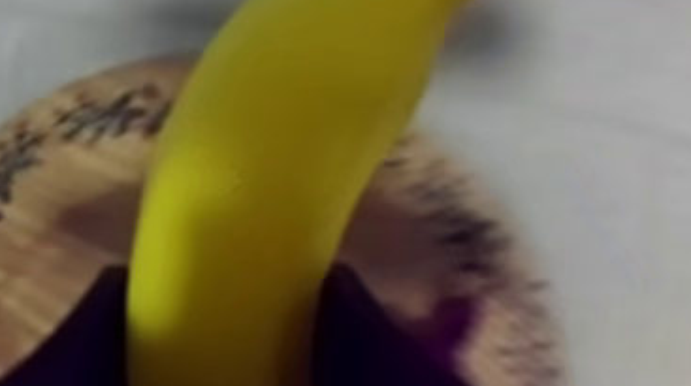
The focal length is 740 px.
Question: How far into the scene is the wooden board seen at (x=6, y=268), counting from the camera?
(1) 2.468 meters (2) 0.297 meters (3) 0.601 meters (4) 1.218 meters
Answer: 2

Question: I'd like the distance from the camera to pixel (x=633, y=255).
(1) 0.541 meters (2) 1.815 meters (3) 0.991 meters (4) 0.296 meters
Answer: 4

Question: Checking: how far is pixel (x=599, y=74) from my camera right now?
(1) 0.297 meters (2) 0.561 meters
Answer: 1

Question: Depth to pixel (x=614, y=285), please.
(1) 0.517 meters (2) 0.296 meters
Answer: 2

